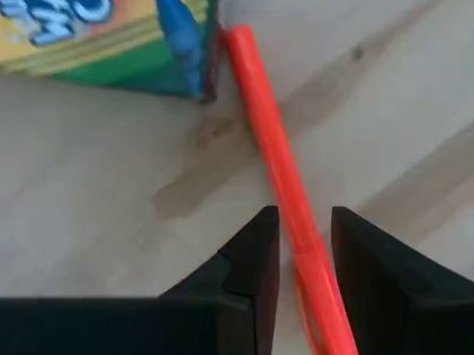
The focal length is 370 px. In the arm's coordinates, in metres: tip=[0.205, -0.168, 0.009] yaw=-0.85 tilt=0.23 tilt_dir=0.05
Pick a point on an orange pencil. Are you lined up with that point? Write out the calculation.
Orange pencil: at (312, 262)
Spot straight below the gripper: (299, 211)
Offset right in the image ≈ 0.004 m
Offset up in the image ≈ -0.018 m
Image right, in the arm's axes = (cos(yaw), sin(yaw)) = (cos(-0.85), sin(-0.85)) = (0.660, -0.751)
Image up, in the arm's axes = (-sin(yaw), cos(yaw)) = (0.751, 0.660)
Move = offset right · image right + offset up · image up = 0.004 · (0.660, -0.751) + (-0.018) · (0.751, 0.660) = (-0.011, -0.015) m
New position = tip + move = (0.205, -0.168) + (-0.011, -0.015) = (0.194, -0.183) m
Distance to move = √((-0.011)² + (-0.015)²) = 0.019 m
Lined up (within 0.02 m)? 0.019 < 0.02, so yes
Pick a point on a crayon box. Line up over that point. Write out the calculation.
Crayon box: at (97, 20)
Spot straight below the gripper: (299, 211)
Offset right in the image ≈ -0.055 m
Offset up in the image ≈ 0.056 m
Image right, in the arm's axes = (cos(yaw), sin(yaw)) = (cos(-0.85), sin(-0.85)) = (0.660, -0.751)
Image up, in the arm's axes = (-sin(yaw), cos(yaw)) = (0.751, 0.660)
Move = offset right · image right + offset up · image up = -0.055 · (0.660, -0.751) + 0.056 · (0.751, 0.660) = (0.006, 0.078) m
New position = tip + move = (0.205, -0.168) + (0.006, 0.078) = (0.211, -0.090) m
Distance to move = √(0.006² + 0.078²) = 0.078 m
Already lined up (within 0.02 m)? 0.078 ≥ 0.02, so no
